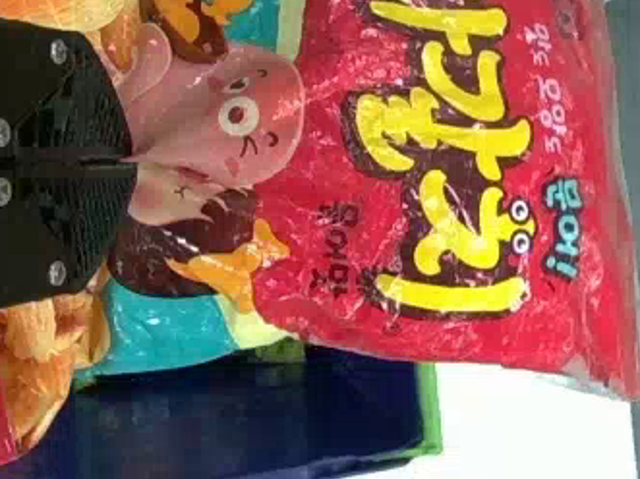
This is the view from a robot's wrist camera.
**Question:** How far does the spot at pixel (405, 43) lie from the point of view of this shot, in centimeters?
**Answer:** Looks like 20.4 cm.

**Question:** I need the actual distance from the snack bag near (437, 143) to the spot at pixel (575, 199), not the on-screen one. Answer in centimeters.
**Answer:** Approximately 5.4 cm.

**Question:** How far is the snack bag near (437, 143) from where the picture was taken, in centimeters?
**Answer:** About 20.3 cm.

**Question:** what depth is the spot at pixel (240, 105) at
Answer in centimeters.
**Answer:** It's roughly 19.0 cm from the lens.

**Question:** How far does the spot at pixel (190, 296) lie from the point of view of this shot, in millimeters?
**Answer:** Somewhere near 214 mm.

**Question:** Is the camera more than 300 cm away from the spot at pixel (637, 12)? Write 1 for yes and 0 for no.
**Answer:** 0

